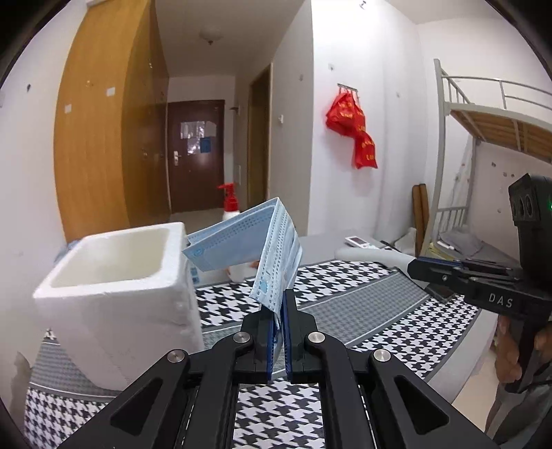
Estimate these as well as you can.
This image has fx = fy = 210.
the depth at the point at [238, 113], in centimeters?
297.5 centimeters from the camera.

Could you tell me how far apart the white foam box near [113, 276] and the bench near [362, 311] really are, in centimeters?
43.3 centimeters

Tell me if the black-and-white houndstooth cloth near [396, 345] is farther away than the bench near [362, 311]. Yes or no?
No

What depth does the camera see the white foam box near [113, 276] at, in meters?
It's 0.262 meters away.

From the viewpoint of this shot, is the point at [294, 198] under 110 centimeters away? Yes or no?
No

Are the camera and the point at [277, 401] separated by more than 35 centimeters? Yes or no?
No

